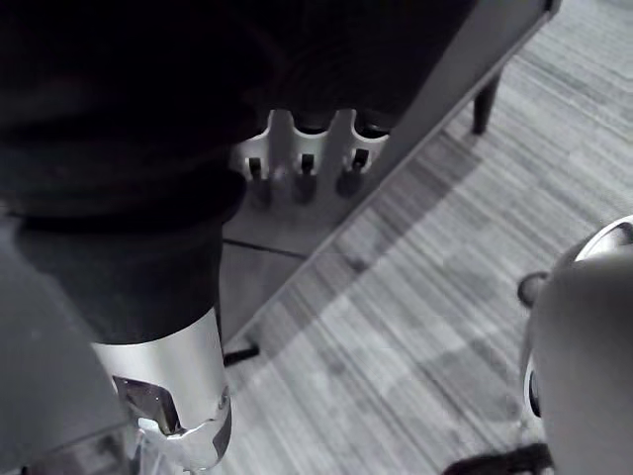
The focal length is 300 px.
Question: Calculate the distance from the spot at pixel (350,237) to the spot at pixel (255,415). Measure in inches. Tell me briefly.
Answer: The spot at pixel (350,237) and the spot at pixel (255,415) are 20.3in apart.

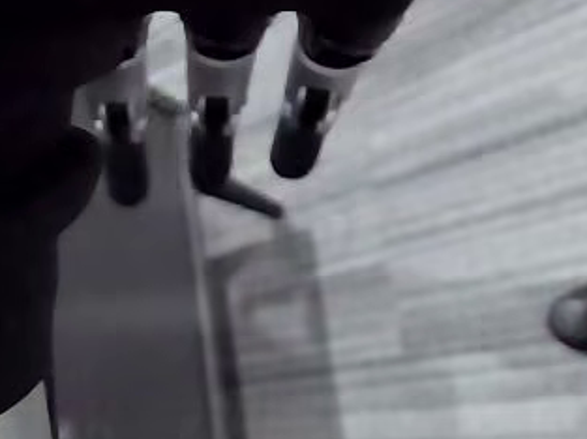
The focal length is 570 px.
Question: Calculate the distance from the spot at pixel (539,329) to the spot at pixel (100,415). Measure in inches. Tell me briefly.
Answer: The spot at pixel (539,329) and the spot at pixel (100,415) are 16.9in apart.

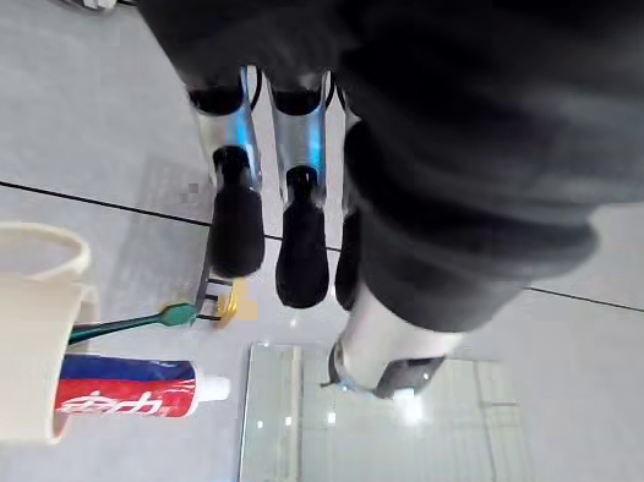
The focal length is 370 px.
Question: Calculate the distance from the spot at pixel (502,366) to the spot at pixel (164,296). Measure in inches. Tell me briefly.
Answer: The spot at pixel (502,366) and the spot at pixel (164,296) are 27.4in apart.

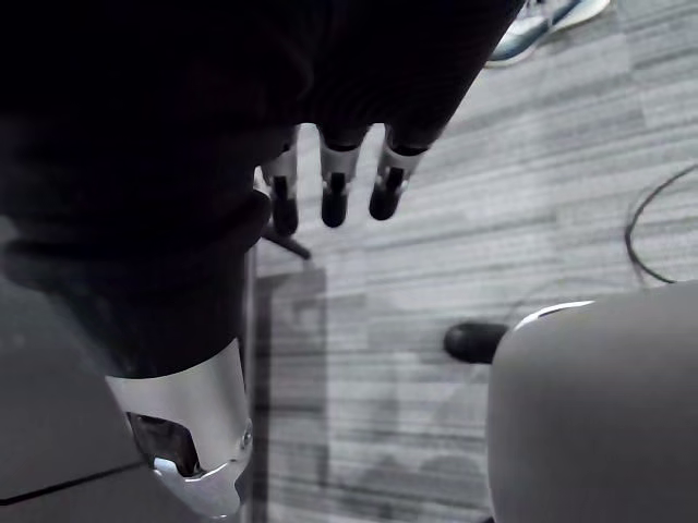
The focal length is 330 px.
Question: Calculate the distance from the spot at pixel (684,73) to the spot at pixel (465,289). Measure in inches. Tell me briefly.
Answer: The spot at pixel (684,73) and the spot at pixel (465,289) are 18.8in apart.

